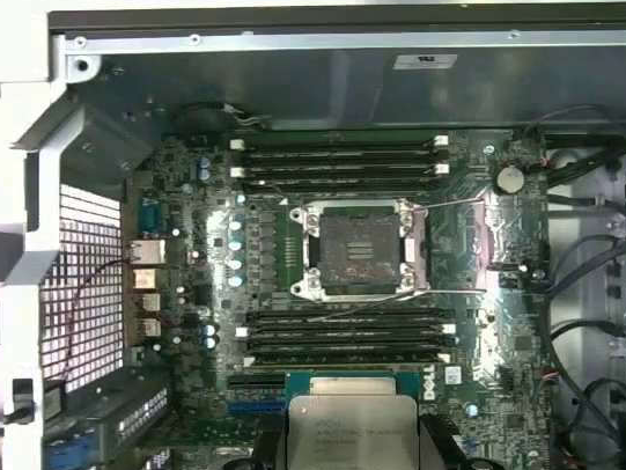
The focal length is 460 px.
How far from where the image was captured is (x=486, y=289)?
1.113ft

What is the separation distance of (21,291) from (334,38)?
6.82 inches

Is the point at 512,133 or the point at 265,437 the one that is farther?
the point at 512,133

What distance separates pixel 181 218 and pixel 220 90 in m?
0.11

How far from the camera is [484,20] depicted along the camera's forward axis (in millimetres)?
200

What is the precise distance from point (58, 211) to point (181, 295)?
0.14 metres

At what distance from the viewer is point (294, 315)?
34.0cm

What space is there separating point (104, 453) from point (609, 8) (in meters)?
0.32

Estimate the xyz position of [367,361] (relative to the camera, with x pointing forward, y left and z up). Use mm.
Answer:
(334, -40, -94)

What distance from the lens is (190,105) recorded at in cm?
30.0

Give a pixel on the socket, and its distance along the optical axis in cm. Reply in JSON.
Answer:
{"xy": [356, 249], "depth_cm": 34.2}

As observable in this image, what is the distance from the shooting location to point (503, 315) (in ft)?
1.11

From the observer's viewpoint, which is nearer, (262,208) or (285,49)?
(285,49)

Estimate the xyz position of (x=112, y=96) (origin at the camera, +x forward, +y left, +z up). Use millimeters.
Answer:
(243, 104, 72)

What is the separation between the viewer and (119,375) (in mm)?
298

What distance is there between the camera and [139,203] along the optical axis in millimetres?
340

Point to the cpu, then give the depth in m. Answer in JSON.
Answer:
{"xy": [351, 449], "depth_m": 0.144}

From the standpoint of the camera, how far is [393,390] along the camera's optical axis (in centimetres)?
14.7

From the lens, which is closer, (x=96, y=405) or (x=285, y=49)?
(x=285, y=49)
